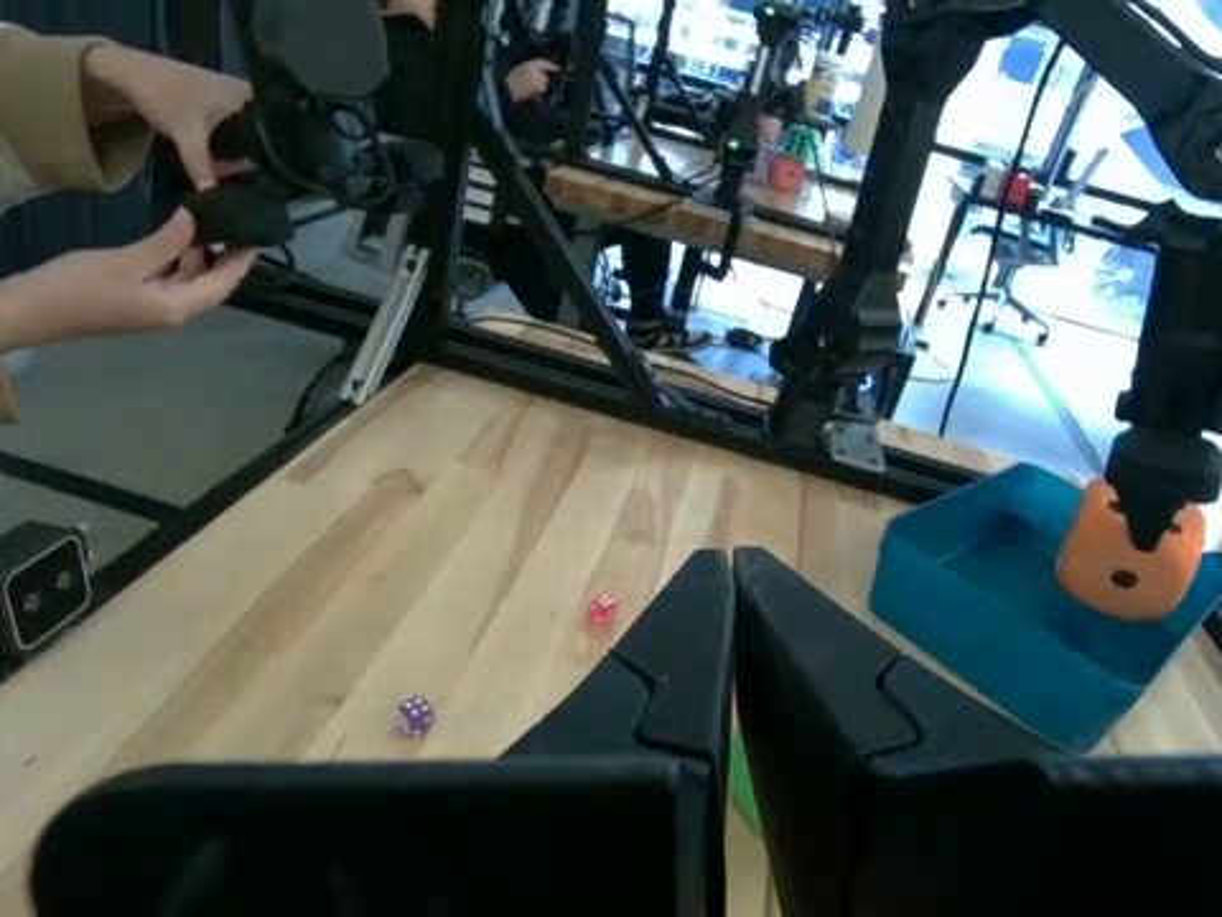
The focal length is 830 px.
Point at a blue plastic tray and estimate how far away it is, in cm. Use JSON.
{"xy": [1060, 661], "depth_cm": 48.9}
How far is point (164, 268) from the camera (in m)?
0.403
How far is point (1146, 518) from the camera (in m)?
0.546
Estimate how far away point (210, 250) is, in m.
0.417
